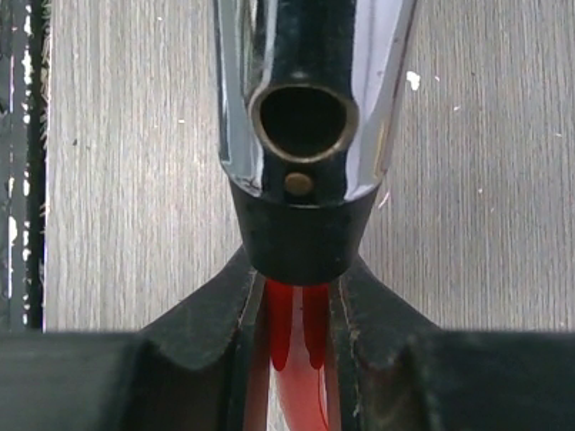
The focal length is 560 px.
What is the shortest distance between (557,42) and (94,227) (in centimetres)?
26.2

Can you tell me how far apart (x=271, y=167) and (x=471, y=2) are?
260 millimetres

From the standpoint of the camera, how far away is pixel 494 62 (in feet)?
0.94

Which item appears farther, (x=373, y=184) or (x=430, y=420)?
(x=373, y=184)

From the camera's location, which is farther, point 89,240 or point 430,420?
point 89,240

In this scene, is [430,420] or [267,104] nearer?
[430,420]

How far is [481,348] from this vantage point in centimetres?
3.4

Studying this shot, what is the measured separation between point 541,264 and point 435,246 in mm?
57

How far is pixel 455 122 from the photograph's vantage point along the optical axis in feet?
0.95

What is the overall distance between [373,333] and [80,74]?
0.26 metres

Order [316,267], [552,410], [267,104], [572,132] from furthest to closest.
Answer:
[572,132] > [316,267] > [267,104] > [552,410]

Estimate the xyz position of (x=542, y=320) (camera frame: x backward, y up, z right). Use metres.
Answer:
(-0.292, -0.055, 0.134)

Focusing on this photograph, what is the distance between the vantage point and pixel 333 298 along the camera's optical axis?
98 mm

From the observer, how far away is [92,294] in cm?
29.6

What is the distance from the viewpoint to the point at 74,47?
292 millimetres

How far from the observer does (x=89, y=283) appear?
0.30 metres

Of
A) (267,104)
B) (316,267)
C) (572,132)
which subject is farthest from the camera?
(572,132)

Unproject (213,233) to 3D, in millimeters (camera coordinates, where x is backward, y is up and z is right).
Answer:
(-293, -9, -38)

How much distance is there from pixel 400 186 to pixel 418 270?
45 mm

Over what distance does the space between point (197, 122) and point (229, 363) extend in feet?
0.79

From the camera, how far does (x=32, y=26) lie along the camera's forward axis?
292 mm

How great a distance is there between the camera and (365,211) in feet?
0.27

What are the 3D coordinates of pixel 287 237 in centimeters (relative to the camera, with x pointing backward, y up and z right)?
(-8.2, -0.3, 0.0)
